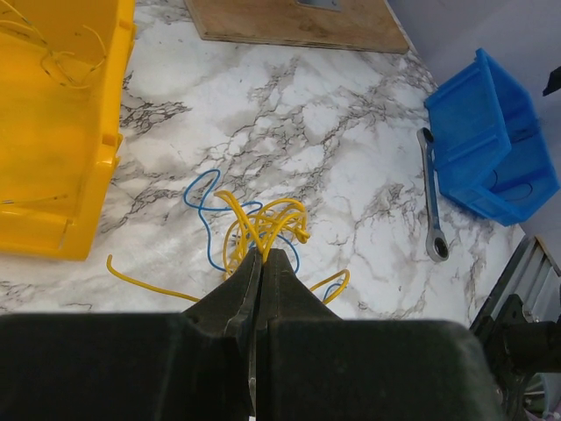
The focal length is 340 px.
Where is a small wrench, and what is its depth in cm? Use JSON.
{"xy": [436, 246], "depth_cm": 47.1}
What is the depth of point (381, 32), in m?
0.59
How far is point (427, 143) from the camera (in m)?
0.55
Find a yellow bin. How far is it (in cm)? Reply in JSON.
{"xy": [65, 48], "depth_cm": 26.3}
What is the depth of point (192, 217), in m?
0.29
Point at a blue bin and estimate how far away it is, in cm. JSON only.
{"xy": [497, 138], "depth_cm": 46.4}
